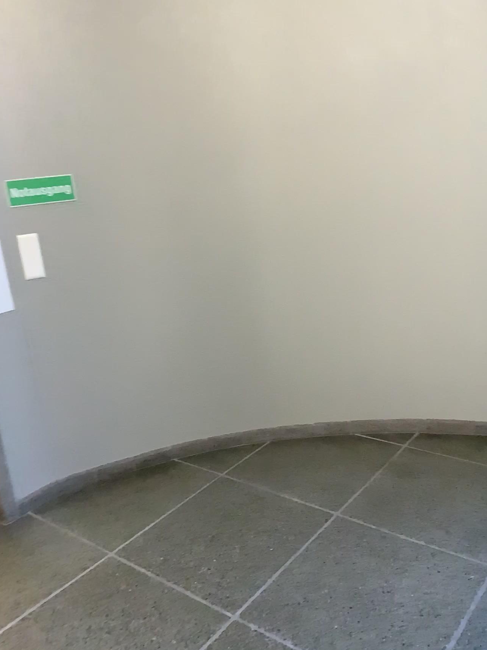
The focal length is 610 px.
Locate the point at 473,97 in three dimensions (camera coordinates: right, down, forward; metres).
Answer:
(1.08, -1.07, 2.84)

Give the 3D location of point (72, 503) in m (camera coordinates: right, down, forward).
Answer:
(-0.83, 0.87, 2.95)

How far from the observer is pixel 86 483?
3.11 meters

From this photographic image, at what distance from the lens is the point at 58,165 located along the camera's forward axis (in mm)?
2805

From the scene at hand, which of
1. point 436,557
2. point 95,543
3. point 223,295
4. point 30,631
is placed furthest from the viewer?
point 223,295

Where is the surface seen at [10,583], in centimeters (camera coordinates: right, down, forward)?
(-93, 103, 243)

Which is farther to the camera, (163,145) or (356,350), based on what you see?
(356,350)

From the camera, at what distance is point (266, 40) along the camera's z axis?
9.47 feet

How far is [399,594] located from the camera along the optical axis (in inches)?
84.8

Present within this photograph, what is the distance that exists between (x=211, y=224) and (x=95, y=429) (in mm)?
1219

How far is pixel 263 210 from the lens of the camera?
3.11 m

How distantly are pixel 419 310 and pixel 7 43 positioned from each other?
2.32m

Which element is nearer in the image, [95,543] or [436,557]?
[436,557]

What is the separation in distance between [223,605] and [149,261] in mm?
1647

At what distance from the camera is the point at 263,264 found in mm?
3187

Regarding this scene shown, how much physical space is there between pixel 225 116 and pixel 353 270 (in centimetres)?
102

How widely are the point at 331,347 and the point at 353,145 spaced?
106 centimetres

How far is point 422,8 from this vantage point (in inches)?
110

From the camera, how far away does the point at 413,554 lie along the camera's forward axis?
2350 millimetres

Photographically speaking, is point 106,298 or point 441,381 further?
point 441,381

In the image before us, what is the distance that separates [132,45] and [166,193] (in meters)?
0.68

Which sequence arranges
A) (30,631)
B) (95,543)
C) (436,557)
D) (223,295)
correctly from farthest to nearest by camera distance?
(223,295)
(95,543)
(436,557)
(30,631)

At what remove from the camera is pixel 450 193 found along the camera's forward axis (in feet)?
9.80
